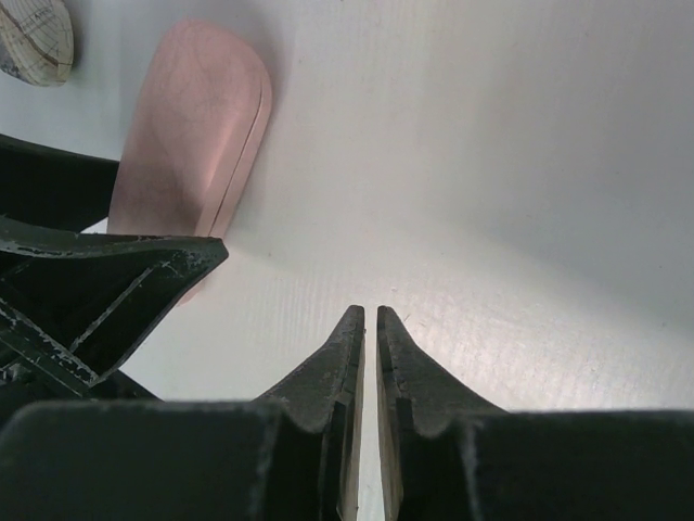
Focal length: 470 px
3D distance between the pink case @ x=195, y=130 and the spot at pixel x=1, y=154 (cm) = 9.7
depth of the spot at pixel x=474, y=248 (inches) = 7.1
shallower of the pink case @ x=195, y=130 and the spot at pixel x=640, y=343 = spot at pixel x=640, y=343
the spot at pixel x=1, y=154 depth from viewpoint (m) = 0.230
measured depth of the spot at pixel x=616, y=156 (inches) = 5.8
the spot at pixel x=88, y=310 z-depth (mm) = 195
